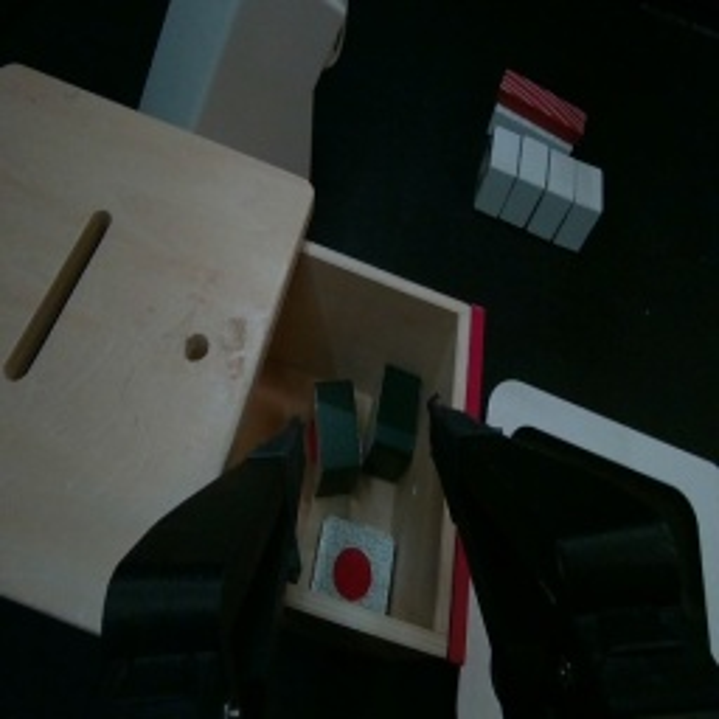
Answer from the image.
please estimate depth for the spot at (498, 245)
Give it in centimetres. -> Looks like 33.0 cm.
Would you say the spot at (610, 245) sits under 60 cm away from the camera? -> Yes.
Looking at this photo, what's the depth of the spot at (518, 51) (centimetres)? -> That's 42.4 cm.
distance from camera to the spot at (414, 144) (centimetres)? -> Around 35.6 cm.
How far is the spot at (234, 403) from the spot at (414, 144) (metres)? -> Around 0.265 m.
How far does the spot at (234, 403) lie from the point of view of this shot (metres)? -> Roughly 0.151 m from the viewpoint.
